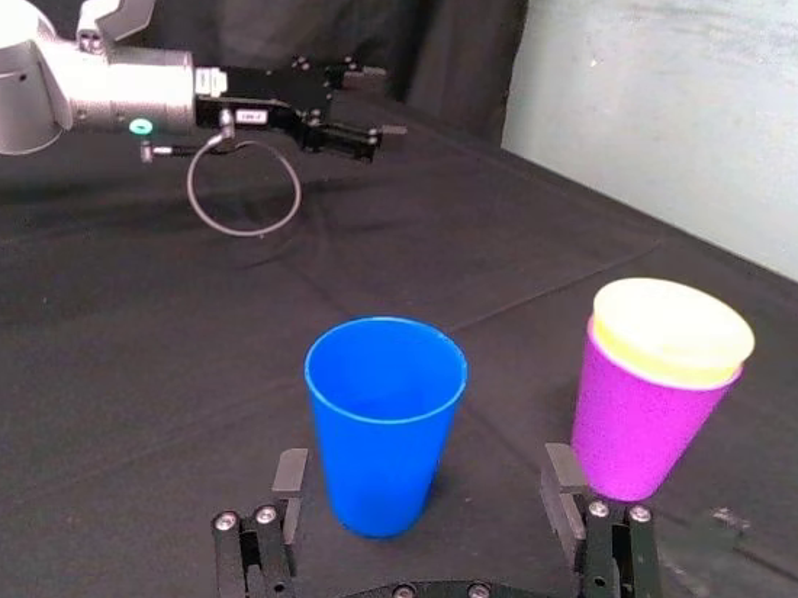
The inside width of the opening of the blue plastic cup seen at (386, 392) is 6 centimetres.
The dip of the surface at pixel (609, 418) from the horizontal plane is 83°.
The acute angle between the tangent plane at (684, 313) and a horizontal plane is 4°.
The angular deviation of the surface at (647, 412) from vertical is 7°.
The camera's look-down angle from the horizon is 34°.
